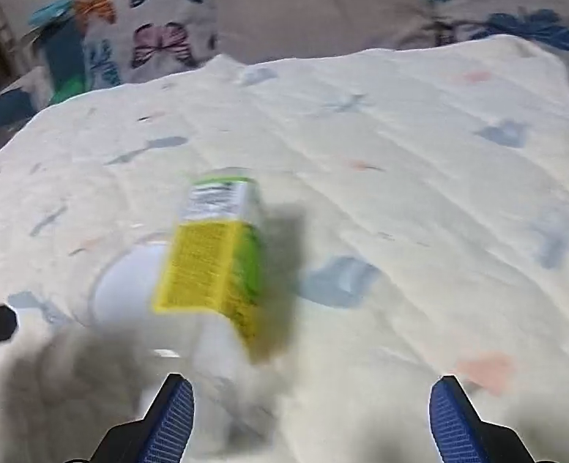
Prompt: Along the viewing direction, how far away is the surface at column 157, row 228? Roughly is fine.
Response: approximately 34cm

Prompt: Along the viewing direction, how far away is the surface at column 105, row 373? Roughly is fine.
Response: approximately 25cm

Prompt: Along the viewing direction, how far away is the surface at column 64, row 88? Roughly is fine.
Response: approximately 153cm

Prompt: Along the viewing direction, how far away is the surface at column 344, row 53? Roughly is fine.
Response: approximately 101cm

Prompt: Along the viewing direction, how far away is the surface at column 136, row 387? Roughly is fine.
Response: approximately 24cm

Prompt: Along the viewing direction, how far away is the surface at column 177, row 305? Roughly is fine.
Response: approximately 20cm

